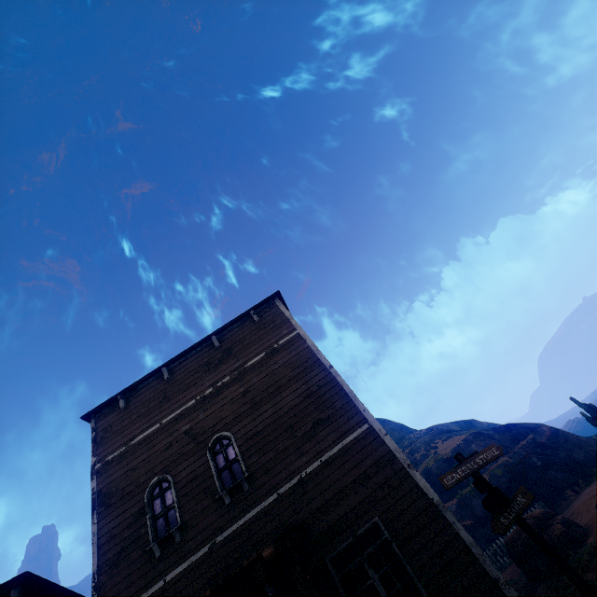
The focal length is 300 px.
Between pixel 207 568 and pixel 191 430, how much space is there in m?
3.48

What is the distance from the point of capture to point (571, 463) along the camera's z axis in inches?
798

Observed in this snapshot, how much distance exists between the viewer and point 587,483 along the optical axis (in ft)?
57.8

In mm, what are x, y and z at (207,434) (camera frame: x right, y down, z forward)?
(-2780, 4149, 9125)

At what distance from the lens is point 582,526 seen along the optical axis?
36.8ft

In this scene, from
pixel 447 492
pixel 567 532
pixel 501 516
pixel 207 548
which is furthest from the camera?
pixel 447 492

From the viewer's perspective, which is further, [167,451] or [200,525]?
[167,451]

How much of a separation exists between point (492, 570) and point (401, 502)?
1.80 meters

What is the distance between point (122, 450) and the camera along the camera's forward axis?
9625 millimetres

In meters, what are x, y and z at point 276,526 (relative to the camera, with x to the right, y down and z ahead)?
(-0.52, 5.39, 7.05)

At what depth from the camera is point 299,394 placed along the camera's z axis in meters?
9.09

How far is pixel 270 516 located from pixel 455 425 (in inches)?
1786

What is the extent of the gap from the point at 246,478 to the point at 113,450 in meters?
5.01

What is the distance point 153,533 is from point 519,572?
16.4 meters

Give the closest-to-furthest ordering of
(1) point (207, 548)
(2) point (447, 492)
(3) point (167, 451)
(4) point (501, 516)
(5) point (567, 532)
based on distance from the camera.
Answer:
1. (4) point (501, 516)
2. (1) point (207, 548)
3. (3) point (167, 451)
4. (5) point (567, 532)
5. (2) point (447, 492)

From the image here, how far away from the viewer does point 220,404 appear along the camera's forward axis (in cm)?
968

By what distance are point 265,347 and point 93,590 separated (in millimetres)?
7401

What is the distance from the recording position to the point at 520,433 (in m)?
26.1

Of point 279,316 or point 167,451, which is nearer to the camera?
point 167,451

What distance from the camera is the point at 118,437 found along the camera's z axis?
10.0 metres

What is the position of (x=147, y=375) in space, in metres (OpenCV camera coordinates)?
(-5.62, 2.87, 11.13)

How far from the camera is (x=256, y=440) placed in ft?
28.0
